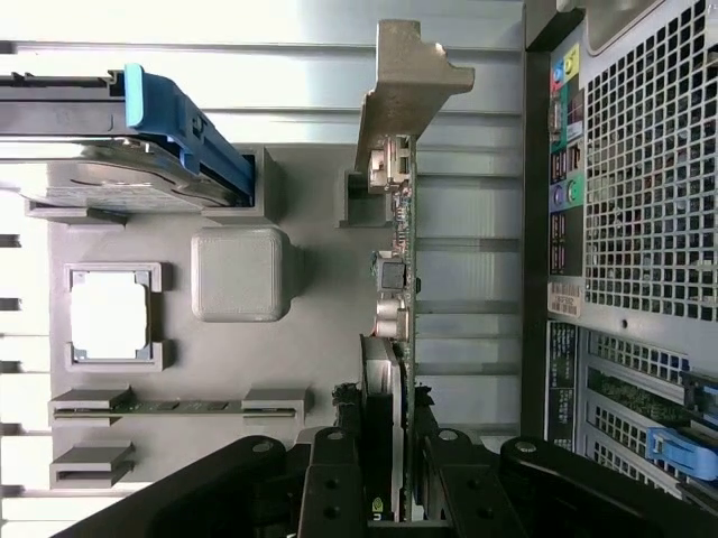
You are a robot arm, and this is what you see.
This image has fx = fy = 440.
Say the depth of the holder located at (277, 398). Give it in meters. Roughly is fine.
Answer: That's 0.26m.
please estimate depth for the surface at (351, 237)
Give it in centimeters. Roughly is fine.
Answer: About 27cm from the camera.
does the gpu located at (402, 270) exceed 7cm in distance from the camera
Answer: yes
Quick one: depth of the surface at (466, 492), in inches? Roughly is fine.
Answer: The surface at (466, 492) sits about 3in away.
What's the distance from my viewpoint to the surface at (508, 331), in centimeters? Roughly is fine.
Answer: Close to 28cm.
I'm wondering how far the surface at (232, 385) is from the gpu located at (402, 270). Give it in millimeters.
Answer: Straight line: 171mm.
